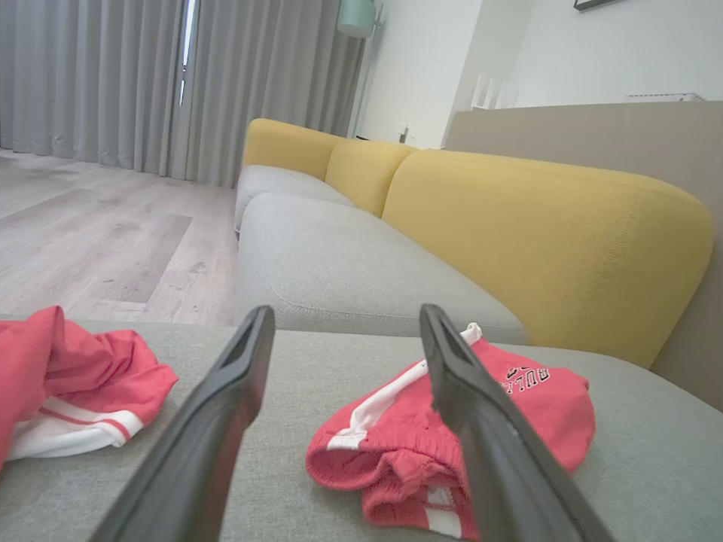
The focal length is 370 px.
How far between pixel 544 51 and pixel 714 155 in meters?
1.161

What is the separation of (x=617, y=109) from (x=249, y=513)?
51.39 inches

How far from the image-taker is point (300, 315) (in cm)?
58.9

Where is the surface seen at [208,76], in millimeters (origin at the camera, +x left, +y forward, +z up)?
(1283, 3084, 1641)

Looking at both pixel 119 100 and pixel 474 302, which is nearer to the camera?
pixel 474 302

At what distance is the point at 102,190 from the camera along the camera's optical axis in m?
2.251

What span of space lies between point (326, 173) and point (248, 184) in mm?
1001

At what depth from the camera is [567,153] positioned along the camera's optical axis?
1207mm

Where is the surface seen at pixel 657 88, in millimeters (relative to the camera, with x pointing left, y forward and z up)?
(-966, 1230, 598)

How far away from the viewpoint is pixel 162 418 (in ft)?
0.781

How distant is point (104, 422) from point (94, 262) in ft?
4.442

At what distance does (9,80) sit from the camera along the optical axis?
8.589ft

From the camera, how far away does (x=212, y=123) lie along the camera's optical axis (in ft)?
10.500

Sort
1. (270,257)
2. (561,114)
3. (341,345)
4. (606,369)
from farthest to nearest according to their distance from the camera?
(561,114), (270,257), (606,369), (341,345)

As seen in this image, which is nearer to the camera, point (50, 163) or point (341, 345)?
point (341, 345)

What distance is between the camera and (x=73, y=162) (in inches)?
112.25

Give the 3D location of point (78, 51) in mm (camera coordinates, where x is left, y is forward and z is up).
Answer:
(2185, 2730, 1707)

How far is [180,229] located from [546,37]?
197.2 cm

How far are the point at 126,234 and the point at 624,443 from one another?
1860 mm

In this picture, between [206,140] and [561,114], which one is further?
[206,140]

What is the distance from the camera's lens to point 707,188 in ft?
2.722

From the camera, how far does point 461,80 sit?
183.1 cm

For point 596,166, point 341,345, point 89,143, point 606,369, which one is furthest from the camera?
point 89,143
